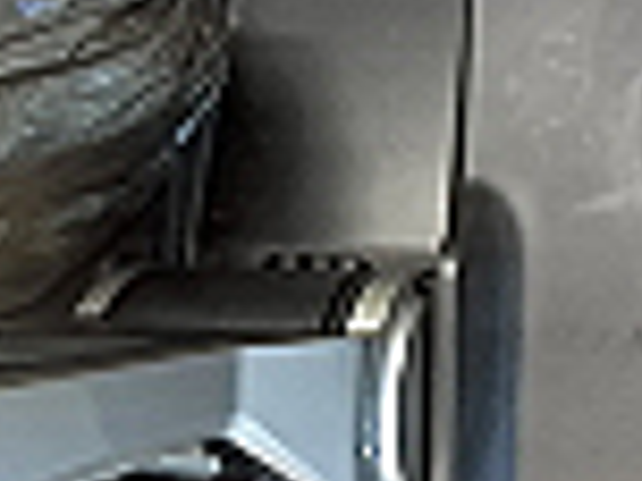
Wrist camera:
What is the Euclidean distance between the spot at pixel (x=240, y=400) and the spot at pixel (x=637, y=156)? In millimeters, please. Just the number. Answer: 243
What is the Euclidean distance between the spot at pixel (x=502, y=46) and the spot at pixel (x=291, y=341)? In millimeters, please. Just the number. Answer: 221
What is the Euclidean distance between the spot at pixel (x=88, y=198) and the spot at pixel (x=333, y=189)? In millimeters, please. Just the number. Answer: 145
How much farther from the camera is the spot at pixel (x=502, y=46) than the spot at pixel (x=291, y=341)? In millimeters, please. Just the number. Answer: 118
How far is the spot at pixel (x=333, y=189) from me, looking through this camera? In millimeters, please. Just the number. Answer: 478
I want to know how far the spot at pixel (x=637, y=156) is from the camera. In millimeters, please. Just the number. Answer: 377
